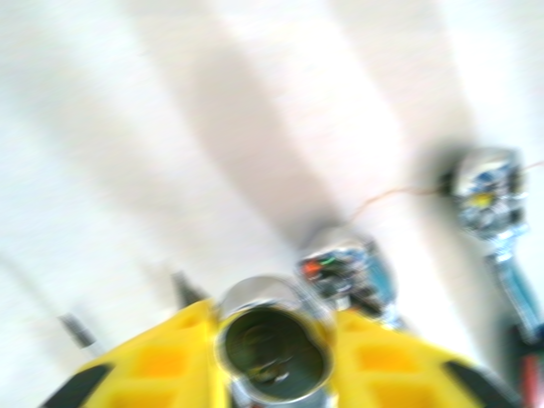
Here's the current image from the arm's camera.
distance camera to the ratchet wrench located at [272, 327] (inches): 3.1
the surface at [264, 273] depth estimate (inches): 5.0
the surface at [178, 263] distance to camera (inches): 4.8
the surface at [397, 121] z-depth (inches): 4.5
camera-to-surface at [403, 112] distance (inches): 4.5
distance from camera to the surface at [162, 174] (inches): 4.4
